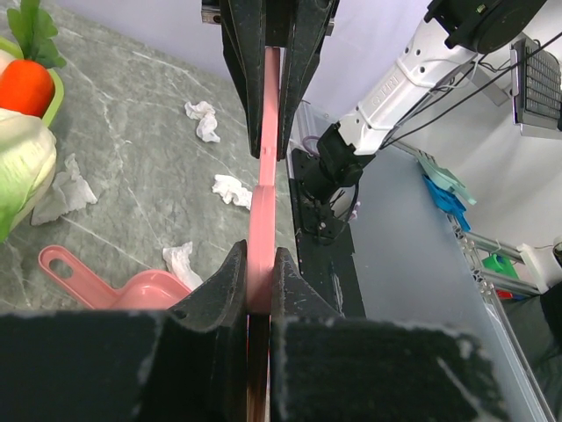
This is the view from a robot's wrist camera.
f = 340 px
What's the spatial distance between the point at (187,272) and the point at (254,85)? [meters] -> 0.300 meters
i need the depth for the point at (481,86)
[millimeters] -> 786 millimeters
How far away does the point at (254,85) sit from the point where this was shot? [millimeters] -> 169 millimeters
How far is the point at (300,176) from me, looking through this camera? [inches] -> 25.6 inches
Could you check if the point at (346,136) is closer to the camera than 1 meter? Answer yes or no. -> yes
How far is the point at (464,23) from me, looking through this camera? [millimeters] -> 373 millimeters
